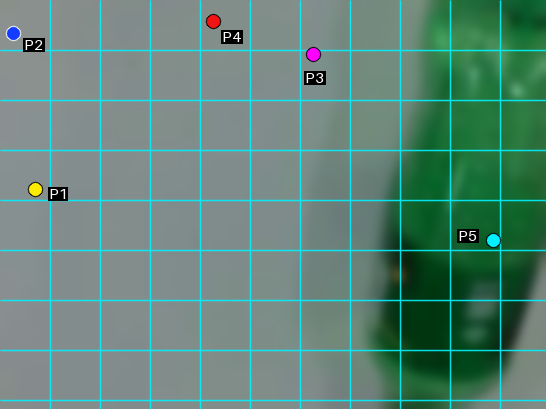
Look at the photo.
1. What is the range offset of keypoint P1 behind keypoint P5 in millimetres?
74 mm
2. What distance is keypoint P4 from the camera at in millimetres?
455 mm
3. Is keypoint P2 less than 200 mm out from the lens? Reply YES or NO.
NO
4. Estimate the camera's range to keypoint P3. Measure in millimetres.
461 mm
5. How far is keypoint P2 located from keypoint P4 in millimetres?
72 mm
